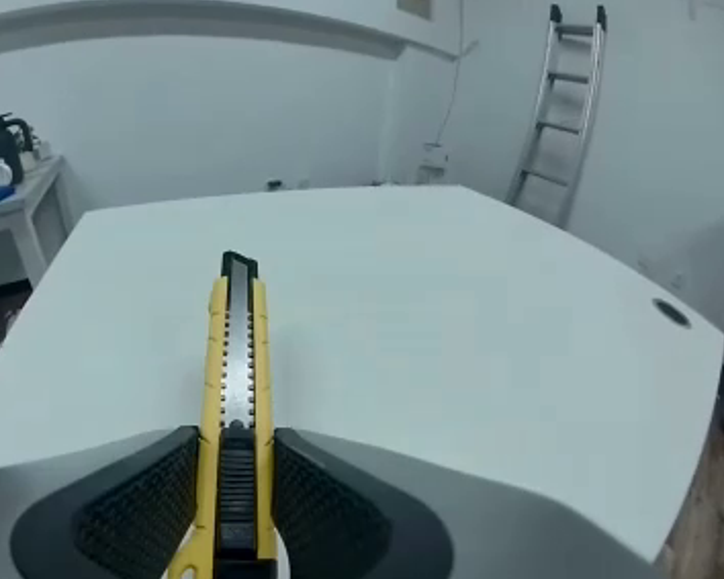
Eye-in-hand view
Give the depth of the surface at (401,271) relative to the camera. Use meters. Answer in a sentence.
The surface at (401,271) appears at a camera distance of 0.328 m.
how much behind the surface at (25,37) is the surface at (360,170)
Use meters. Answer in a sentence.
Depth-wise, the surface at (360,170) exceeds the surface at (25,37) by 1.695 m.
depth check: the utility knife at (228,402) beyond the surface at (232,64)?
no
Does the surface at (440,309) lie farther from the camera than the surface at (311,5)?
no
Depth estimate for the surface at (258,367), please. Use meters. Answer in a sentence.
From the lens, the surface at (258,367) is about 0.116 m away.
